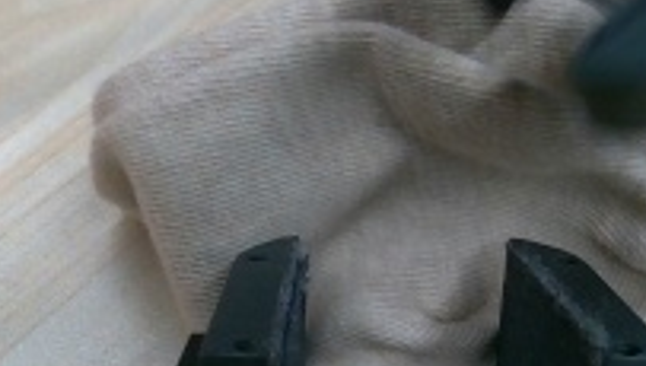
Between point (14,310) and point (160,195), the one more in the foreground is point (160,195).
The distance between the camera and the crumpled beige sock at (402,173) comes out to 0.107 metres.
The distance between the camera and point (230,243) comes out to 0.098 metres.
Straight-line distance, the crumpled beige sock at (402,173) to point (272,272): 0.031 metres.
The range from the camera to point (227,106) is 0.098 metres.
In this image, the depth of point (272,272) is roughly 0.086 metres.
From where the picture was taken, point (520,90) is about 0.097 metres away.
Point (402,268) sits 0.106 metres from the camera.
